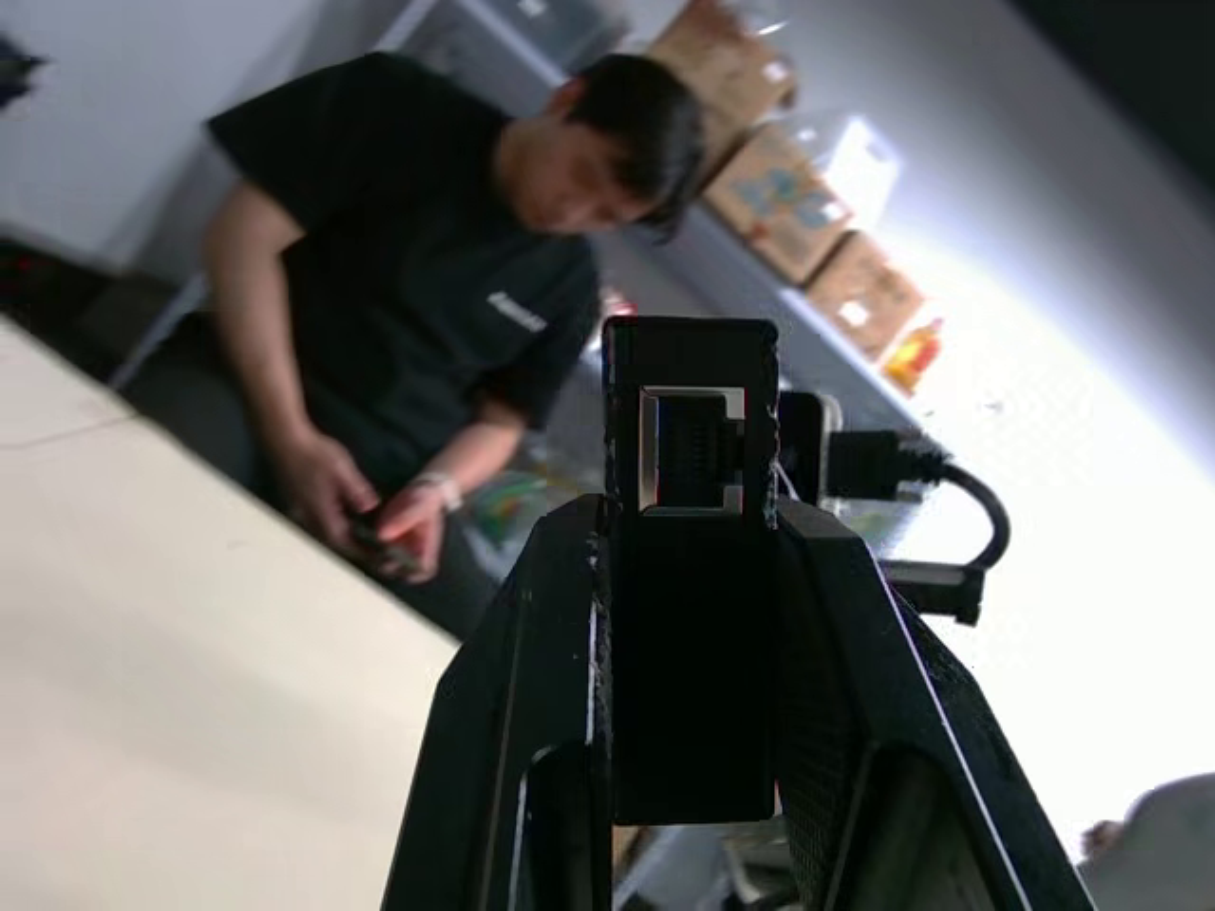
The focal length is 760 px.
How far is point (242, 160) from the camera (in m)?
0.87
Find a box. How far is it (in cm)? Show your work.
Location: (870, 302)
Opposite edges: (829, 260), (903, 329)
Size in the image = sqrt((903 - 829)^2 + (329 - 260)^2) = 101 px
Actual size: about 20.6 cm
Distance = focal length * actual size / size in the image = 760 * 20.6 / 101 = 155.0 cm
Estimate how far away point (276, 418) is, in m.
0.87
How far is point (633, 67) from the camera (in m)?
0.91
